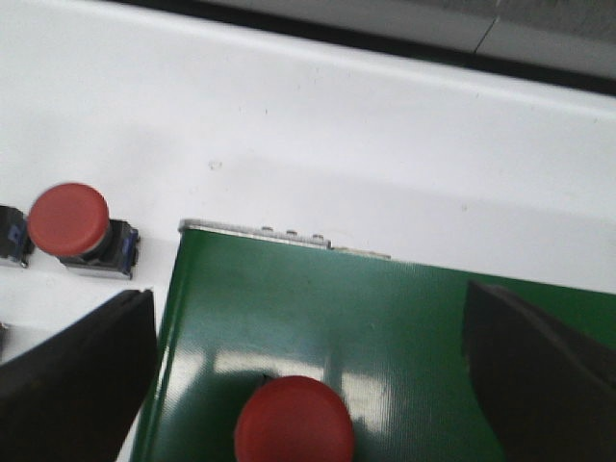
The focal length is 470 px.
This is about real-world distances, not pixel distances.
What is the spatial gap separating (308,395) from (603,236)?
280mm

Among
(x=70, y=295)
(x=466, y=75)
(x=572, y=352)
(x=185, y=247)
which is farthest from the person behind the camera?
(x=466, y=75)

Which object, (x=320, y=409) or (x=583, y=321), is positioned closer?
(x=320, y=409)

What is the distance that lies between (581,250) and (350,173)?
0.172m

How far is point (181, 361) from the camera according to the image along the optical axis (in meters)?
0.225

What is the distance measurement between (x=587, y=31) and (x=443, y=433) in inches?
11.05

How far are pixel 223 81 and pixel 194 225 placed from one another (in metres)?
0.156

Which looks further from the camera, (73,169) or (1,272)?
(73,169)

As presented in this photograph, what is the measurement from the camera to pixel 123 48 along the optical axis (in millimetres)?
362

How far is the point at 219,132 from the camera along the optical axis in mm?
344

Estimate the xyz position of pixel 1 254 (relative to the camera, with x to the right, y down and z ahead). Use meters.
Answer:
(-0.177, 0.026, 0.275)

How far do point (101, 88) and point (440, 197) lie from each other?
0.260 metres

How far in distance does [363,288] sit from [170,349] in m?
0.099

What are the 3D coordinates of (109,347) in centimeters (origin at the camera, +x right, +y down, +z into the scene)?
(-3.6, 2.5, 8.5)

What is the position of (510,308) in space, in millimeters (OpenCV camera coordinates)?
(39, 19, 91)

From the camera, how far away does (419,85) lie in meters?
0.376

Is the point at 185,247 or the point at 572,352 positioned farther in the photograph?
the point at 185,247

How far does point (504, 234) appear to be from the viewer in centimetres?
33.6

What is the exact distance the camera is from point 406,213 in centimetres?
33.5

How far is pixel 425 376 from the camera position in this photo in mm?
233

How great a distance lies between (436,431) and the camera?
0.739ft

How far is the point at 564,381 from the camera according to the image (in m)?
0.075

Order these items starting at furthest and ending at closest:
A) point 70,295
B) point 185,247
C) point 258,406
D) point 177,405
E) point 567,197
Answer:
1. point 567,197
2. point 70,295
3. point 185,247
4. point 177,405
5. point 258,406
